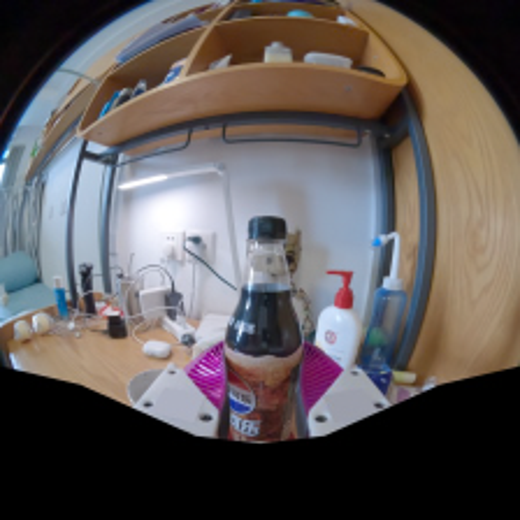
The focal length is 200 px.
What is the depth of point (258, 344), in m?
0.098
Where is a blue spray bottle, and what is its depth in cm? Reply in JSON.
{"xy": [377, 354], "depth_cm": 32.4}
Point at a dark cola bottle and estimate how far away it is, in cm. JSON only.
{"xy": [263, 344], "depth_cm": 9.8}
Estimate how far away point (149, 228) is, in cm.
56.2
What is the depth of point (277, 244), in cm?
11.0
